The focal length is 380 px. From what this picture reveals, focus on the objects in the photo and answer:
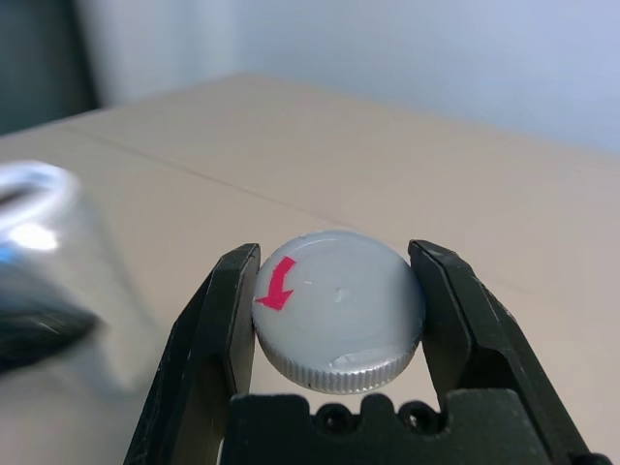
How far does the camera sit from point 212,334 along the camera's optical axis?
0.09 m

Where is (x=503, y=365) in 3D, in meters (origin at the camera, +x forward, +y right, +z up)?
(0.077, 0.041, -0.027)

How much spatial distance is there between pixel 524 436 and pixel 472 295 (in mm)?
38

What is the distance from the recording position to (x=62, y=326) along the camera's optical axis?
6.80 inches

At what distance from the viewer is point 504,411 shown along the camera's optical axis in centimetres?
6.2

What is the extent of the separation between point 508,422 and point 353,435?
0.03m

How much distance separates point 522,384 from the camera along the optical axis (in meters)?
0.07

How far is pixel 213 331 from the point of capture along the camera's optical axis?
0.09 m

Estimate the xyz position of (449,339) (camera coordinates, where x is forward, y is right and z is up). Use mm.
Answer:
(92, 35, -26)

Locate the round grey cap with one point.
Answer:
(339, 308)

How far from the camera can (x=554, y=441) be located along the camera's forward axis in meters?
0.06

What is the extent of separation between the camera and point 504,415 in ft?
0.20

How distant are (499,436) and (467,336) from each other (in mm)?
27

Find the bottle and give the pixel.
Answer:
(39,243)

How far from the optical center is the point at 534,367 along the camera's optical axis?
0.07 m
